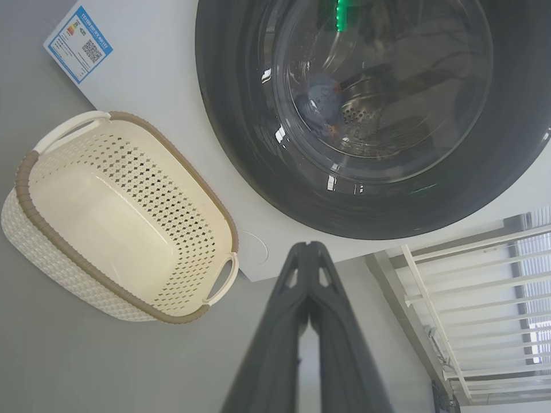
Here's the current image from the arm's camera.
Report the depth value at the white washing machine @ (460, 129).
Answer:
Around 38.7 cm.
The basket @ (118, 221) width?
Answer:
Somewhere near 28.2 cm.
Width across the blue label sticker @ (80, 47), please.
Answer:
Looks like 6.8 cm.
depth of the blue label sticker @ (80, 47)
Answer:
Roughly 39.8 cm from the viewpoint.
